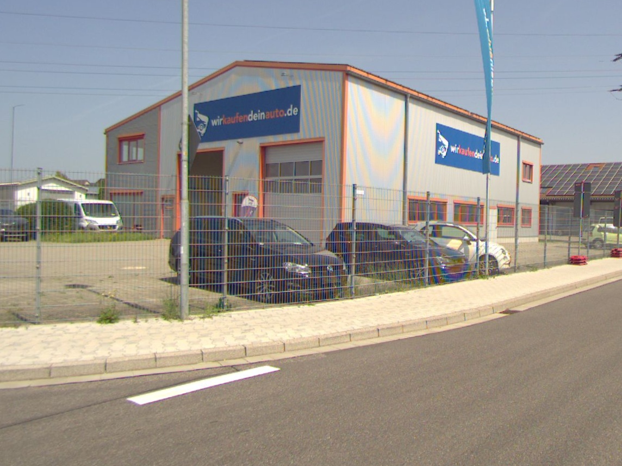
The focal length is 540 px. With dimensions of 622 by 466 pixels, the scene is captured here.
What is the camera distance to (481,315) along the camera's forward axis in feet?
29.1

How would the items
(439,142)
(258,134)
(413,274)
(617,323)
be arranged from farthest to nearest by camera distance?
(439,142) → (258,134) → (413,274) → (617,323)

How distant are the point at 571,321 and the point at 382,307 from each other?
9.98 ft

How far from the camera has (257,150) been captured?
25.9 meters

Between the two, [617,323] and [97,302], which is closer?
[617,323]

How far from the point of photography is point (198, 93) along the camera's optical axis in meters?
29.1

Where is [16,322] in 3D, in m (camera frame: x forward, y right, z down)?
(8.10, -4.02, 1.18)

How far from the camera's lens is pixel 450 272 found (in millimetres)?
12734

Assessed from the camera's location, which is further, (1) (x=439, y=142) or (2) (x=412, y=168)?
(1) (x=439, y=142)

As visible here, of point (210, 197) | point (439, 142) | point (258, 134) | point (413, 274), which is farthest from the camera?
point (210, 197)

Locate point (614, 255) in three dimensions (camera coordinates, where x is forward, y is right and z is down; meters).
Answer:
(21.17, 12.82, 0.93)

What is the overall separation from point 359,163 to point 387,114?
3.09 m

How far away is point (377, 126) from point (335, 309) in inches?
656

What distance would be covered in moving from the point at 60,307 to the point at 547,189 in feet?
190

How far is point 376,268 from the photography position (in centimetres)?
1102

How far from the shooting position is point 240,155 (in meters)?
26.8

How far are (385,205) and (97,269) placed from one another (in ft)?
44.3

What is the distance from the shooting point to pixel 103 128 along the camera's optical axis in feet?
118

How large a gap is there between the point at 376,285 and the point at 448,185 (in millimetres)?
19280

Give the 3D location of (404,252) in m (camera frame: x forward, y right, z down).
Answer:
(11.23, 1.99, 0.40)

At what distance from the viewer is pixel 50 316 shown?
28.2ft

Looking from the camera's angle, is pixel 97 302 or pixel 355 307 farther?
pixel 97 302

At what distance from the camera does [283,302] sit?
378 inches
